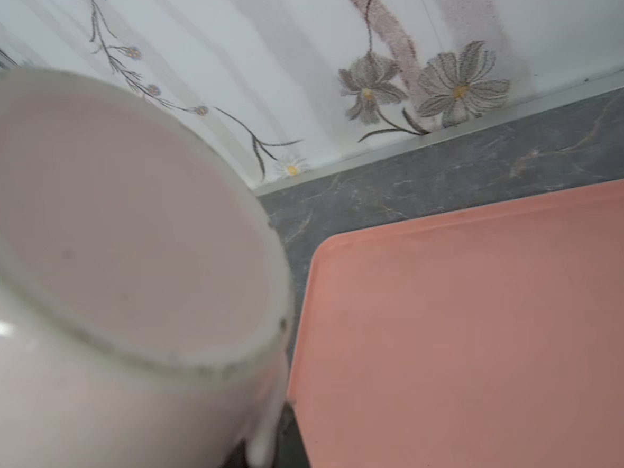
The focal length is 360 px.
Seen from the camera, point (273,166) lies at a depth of 65.3 cm.
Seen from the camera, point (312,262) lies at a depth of 47.7 cm.
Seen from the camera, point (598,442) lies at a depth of 27.0 cm.
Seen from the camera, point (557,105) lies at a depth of 42.4 cm.
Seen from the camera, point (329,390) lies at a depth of 38.7 cm.
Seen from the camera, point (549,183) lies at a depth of 37.8 cm.
